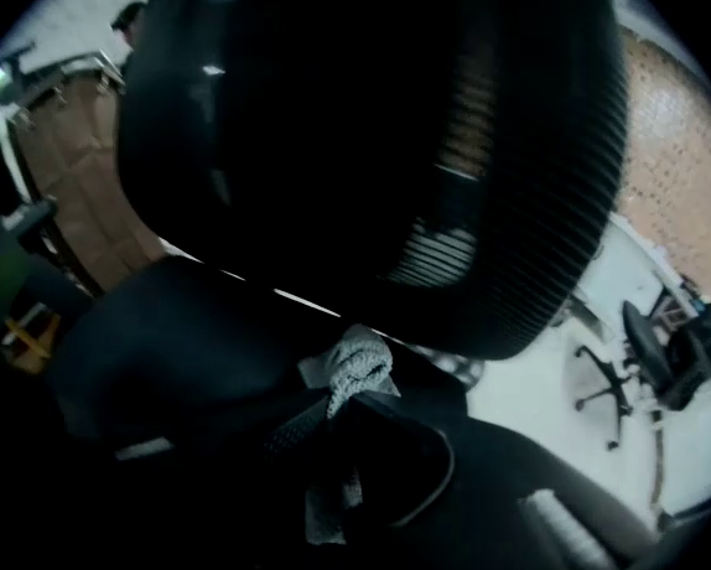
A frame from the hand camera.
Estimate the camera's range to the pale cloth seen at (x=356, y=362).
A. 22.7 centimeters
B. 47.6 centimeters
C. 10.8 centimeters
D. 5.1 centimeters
C.
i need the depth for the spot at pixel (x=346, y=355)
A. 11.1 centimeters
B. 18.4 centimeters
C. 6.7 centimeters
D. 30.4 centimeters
A.
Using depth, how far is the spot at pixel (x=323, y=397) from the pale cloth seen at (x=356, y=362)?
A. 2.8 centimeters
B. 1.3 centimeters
A.
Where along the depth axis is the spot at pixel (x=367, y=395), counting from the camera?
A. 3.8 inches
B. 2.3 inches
A.
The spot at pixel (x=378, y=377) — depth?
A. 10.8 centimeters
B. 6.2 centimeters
A.
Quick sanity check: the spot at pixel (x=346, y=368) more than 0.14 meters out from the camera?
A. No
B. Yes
A.
